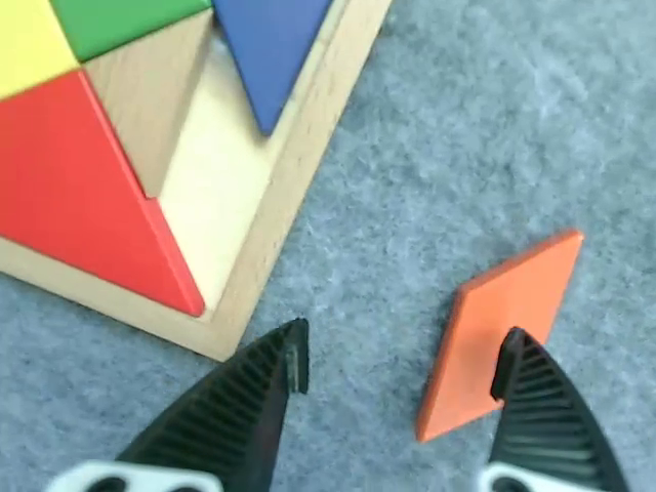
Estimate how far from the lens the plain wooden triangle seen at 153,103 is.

4.5 inches or so.

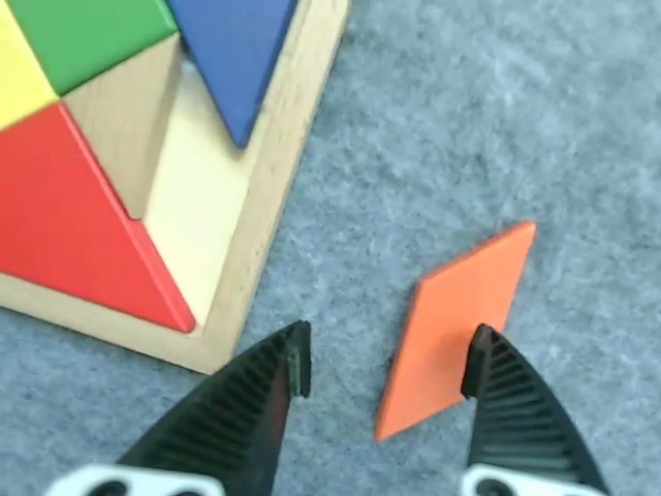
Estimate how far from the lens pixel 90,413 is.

5.5 inches or so.

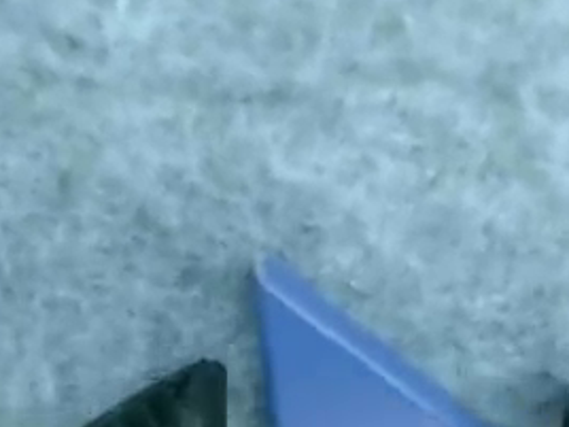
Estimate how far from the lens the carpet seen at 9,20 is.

4.3 inches or so.

